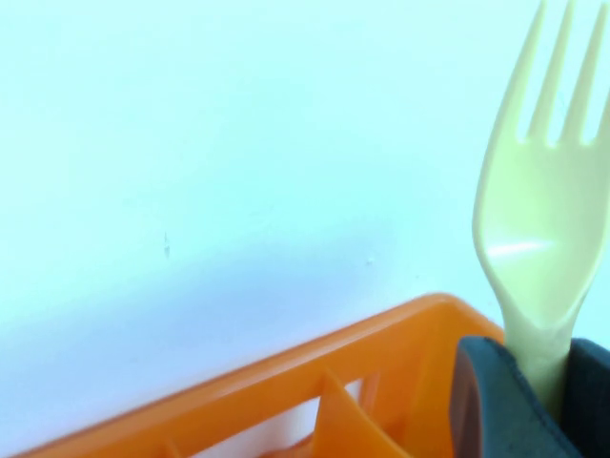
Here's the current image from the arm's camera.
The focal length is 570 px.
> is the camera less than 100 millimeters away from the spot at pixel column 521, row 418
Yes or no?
Yes.
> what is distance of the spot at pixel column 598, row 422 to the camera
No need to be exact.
95 millimeters.
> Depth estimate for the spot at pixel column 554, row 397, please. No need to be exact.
109 millimeters.
